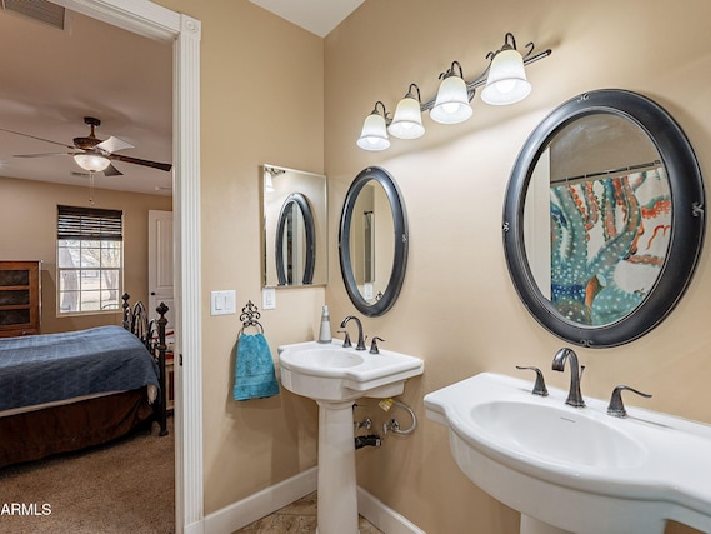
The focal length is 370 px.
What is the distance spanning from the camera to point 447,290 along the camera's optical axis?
5.10ft

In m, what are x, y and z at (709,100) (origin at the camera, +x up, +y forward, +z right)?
(0.42, 0.93, 0.90)

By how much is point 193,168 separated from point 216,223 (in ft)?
0.89

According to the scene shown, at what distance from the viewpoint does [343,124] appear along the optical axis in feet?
6.96

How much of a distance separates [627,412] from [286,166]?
1831 mm

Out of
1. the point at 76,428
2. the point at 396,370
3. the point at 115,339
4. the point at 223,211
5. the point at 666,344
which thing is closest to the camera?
the point at 666,344

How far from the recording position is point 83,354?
9.54 feet

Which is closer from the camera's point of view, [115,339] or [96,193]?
[115,339]

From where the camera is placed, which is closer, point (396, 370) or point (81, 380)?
point (396, 370)

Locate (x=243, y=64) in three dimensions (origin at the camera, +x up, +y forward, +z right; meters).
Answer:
(1.04, 1.93, -0.58)

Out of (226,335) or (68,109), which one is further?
(68,109)

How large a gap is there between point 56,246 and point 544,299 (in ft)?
20.2

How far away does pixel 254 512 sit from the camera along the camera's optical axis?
6.32 ft

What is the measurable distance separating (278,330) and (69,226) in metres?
4.91

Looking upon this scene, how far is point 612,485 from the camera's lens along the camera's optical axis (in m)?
0.73

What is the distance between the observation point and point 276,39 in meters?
2.06

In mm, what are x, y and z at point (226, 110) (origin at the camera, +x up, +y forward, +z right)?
(776, 1867, -638)

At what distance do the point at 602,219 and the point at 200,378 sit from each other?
1752 mm

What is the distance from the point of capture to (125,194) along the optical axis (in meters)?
5.70

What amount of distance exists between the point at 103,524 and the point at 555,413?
90.9 inches

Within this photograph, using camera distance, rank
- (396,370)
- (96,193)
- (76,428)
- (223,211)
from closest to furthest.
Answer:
1. (396,370)
2. (223,211)
3. (76,428)
4. (96,193)

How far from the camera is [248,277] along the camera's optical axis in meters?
1.95

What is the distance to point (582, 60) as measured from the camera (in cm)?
115
